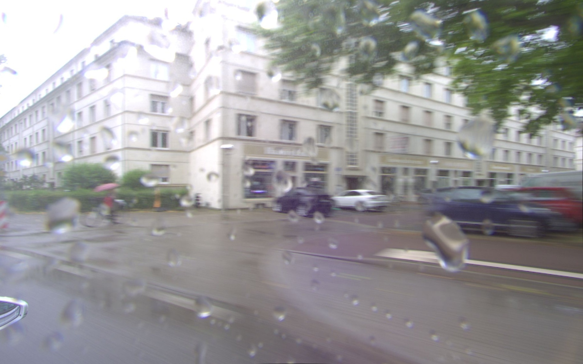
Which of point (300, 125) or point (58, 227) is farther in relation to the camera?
point (300, 125)

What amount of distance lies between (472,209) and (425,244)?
2.90m

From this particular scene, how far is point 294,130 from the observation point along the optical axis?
79.3 ft

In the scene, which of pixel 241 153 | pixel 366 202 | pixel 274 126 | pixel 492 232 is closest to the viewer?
pixel 492 232

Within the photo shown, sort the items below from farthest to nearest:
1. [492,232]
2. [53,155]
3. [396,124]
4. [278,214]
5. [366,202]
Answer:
[53,155]
[396,124]
[366,202]
[278,214]
[492,232]

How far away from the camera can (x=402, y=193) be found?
30.1 metres

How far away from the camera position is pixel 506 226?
8.50 meters

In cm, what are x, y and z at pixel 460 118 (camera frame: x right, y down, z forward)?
(2015, -797, 3572)

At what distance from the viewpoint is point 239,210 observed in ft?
67.6

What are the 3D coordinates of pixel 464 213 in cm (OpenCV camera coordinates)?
(541, 77, 933)

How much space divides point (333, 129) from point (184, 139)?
1382 cm

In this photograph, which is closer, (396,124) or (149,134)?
(149,134)

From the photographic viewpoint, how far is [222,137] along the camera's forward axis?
2039 centimetres

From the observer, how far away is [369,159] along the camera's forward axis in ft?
91.2

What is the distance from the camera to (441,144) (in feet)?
111

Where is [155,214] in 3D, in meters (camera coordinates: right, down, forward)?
(-7.53, 1.43, 16.50)

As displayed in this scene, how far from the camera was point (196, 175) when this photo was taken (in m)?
26.1

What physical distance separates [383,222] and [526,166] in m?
44.6

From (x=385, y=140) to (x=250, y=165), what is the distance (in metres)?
14.4

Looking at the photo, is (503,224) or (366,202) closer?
(503,224)

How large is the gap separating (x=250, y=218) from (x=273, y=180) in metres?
7.57

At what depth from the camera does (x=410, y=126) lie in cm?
3087

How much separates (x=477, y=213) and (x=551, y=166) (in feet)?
184
